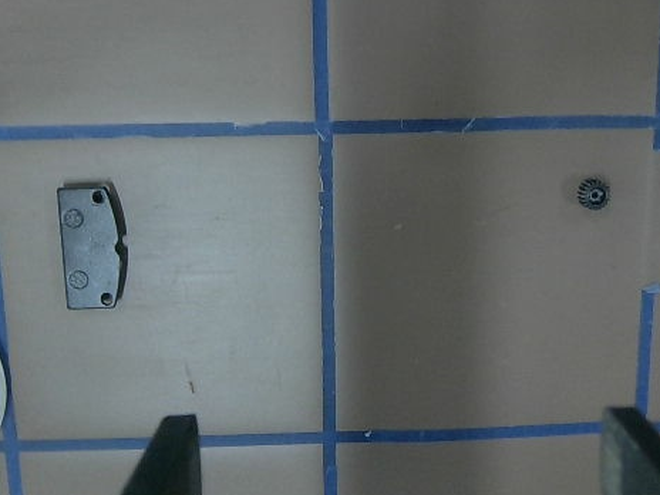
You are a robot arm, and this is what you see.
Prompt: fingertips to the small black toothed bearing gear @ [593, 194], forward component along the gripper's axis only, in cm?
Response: 29.8

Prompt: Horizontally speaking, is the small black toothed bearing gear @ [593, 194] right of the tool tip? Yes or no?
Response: yes

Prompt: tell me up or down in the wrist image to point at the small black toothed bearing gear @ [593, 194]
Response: up

